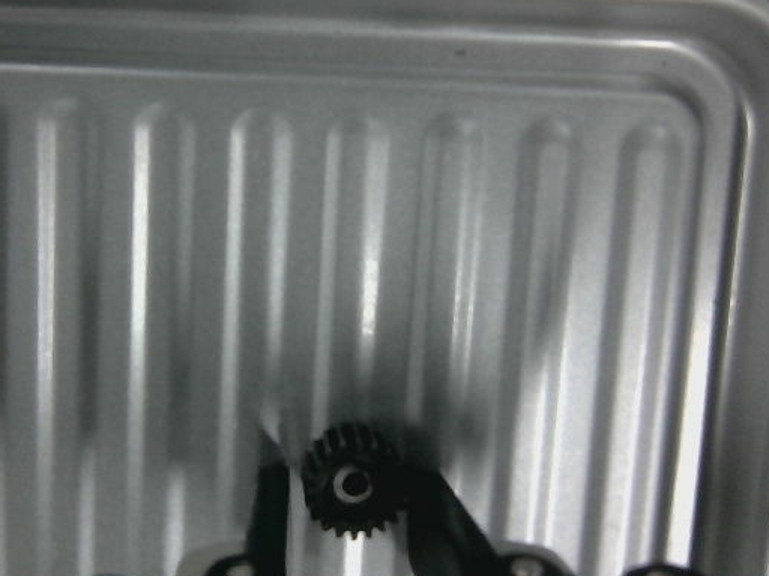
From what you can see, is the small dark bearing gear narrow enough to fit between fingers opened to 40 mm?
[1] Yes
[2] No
1
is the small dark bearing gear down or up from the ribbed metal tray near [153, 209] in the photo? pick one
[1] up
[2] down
2
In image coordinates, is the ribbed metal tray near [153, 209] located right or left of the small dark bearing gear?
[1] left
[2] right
1
